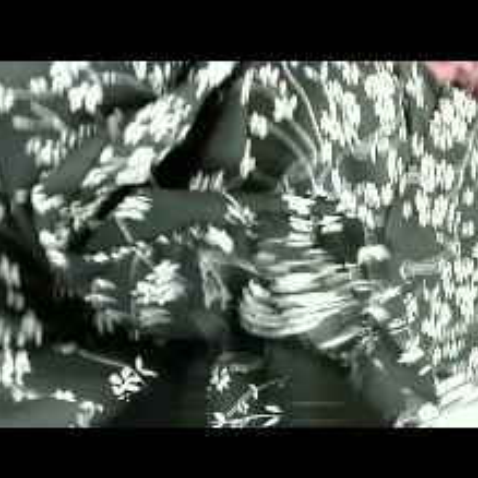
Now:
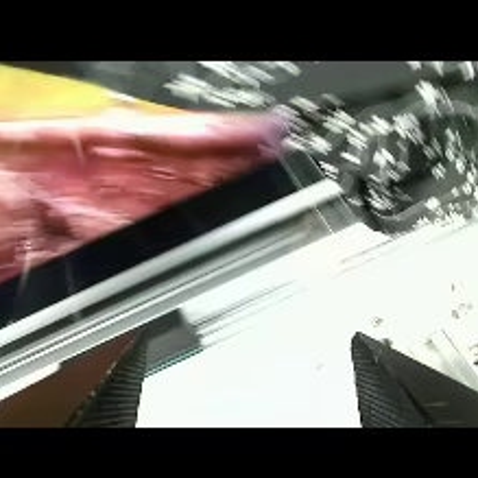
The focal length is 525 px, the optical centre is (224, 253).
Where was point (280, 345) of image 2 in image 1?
out of view
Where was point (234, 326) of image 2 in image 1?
out of view
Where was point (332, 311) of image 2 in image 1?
out of view
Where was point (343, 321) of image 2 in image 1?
out of view
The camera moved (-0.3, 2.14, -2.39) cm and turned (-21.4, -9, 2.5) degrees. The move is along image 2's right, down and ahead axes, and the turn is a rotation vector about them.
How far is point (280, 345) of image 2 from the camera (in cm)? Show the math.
Same point in image 1: out of view, so can't triangulate
Depth ~ 42.4 cm
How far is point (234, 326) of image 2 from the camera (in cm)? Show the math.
Same point in image 1: out of view, so can't triangulate
Depth ~ 39.7 cm
